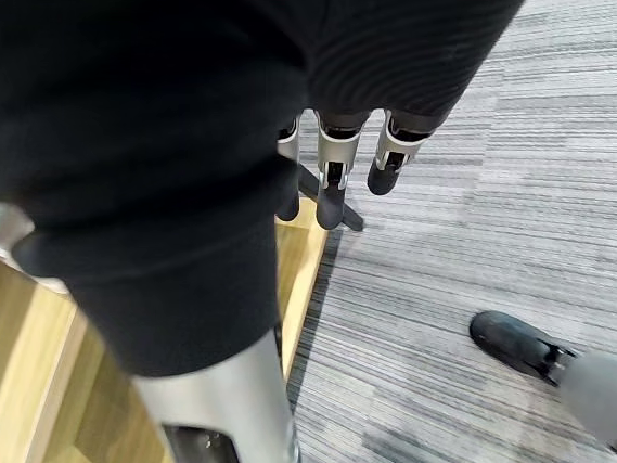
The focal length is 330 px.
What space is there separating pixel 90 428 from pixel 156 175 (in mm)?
596

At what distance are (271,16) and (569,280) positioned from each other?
59.1 cm

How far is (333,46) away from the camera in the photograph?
0.067 meters

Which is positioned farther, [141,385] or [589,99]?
[589,99]

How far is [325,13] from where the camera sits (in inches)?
2.26

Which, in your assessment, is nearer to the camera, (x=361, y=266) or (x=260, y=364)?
(x=260, y=364)

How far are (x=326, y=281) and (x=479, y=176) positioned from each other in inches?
13.60

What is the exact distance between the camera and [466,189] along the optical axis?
584mm

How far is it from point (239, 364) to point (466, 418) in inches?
22.38

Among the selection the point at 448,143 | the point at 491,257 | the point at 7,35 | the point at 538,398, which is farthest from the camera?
the point at 448,143

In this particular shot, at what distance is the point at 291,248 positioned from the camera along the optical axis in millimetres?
609

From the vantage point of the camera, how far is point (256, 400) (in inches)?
2.62

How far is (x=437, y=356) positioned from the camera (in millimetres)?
540

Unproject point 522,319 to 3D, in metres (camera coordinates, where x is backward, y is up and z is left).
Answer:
(-0.497, -0.134, -0.325)

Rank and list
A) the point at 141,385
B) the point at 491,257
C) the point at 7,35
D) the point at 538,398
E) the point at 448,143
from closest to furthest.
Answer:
the point at 7,35
the point at 141,385
the point at 538,398
the point at 491,257
the point at 448,143

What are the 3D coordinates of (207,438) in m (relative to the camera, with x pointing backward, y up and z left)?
(-0.065, -0.042, 0.020)

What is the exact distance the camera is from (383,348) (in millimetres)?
586

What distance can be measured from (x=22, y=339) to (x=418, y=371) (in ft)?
1.746

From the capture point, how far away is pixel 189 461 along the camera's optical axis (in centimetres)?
6.7

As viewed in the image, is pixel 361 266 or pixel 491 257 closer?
pixel 491 257

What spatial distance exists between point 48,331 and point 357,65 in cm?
35.6

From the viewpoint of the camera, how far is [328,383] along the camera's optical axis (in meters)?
0.621

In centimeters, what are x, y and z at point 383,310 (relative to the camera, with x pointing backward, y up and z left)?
(-60.3, -14.6, -13.8)
